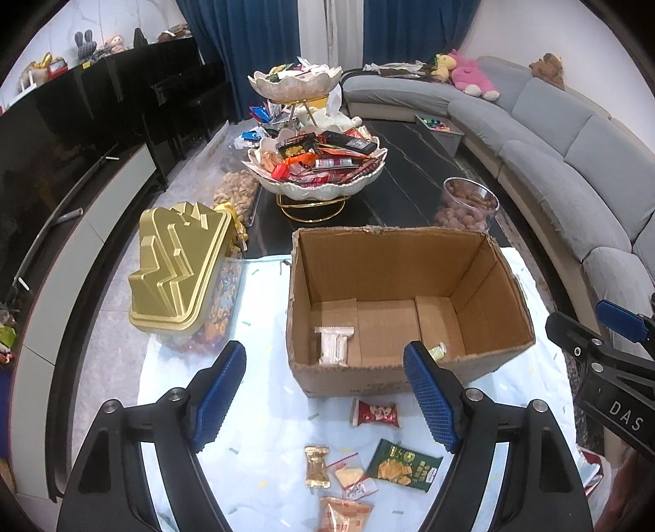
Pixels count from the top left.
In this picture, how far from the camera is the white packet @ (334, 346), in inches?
~11.9 inches
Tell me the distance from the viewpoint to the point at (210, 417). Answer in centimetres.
~6.9 centimetres
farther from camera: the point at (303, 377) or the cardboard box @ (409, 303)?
The cardboard box @ (409, 303)
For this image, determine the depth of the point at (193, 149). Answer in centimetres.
~177.0 centimetres
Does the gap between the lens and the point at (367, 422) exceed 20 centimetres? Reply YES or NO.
YES
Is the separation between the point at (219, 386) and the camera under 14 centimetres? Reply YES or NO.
YES
